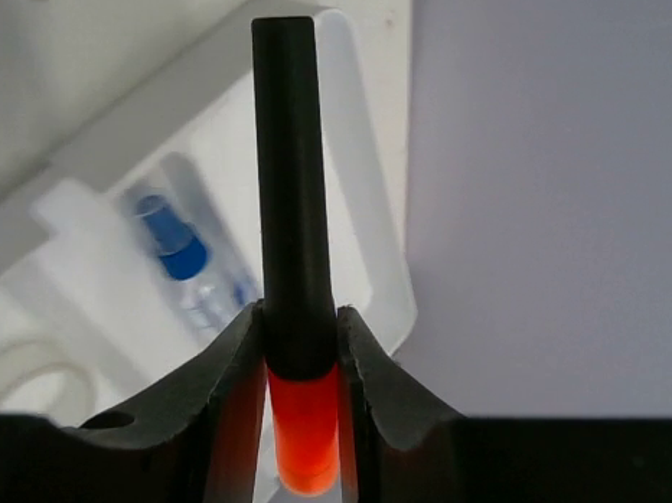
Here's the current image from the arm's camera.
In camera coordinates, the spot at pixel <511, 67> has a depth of 33 cm.
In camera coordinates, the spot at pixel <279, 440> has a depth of 14 cm.
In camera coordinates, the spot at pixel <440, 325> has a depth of 50 cm.
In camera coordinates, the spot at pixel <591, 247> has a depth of 36 cm.
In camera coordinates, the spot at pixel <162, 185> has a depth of 25 cm.
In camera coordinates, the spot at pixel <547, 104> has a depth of 33 cm.
